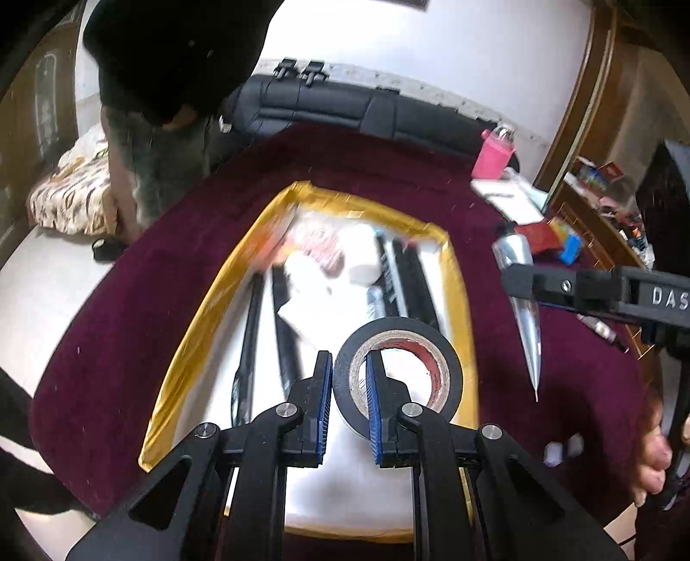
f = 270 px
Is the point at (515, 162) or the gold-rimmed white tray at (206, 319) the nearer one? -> Comparing the point at (515, 162) with the gold-rimmed white tray at (206, 319), the nearer to the camera is the gold-rimmed white tray at (206, 319).
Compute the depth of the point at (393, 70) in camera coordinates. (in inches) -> Looking through the camera, the point at (393, 70) is about 47 in away.
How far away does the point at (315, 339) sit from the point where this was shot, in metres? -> The camera is separated from the point at (315, 339) by 0.18 m.
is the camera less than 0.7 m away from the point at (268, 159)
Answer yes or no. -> Yes.
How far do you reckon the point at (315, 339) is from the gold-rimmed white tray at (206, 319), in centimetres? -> The Euclidean distance from the point at (315, 339) to the gold-rimmed white tray at (206, 319) measures 8 cm.
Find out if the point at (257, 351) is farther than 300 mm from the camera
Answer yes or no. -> No.
